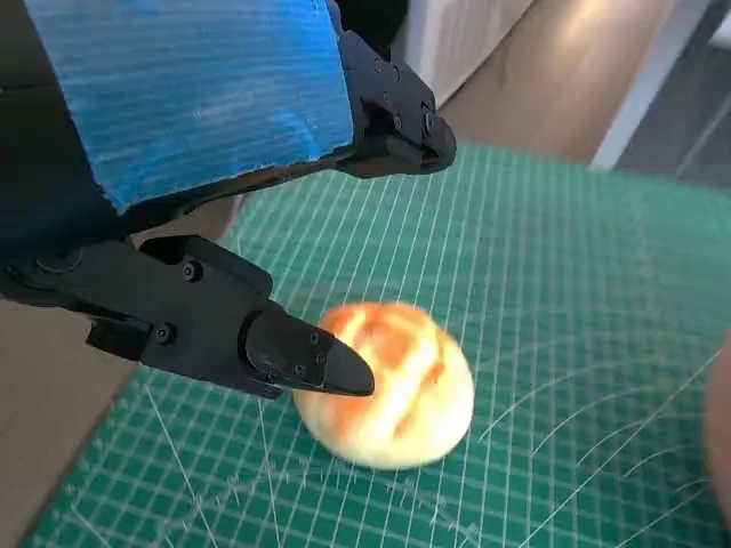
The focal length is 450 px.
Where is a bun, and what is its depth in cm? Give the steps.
Location: (391, 385)
Edge pixels: (359, 464), (419, 308)
Apparent size = √((419 − 359)² + (464 − 308)²) = 167 px
Physical size ≈ 7.0 cm
Distance = focal length × physical size ÷ apparent size = 450 × 7.0 ÷ 167 = 18.9 cm
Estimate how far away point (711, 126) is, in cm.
101.7
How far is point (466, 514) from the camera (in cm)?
18.6
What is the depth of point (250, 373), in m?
0.10
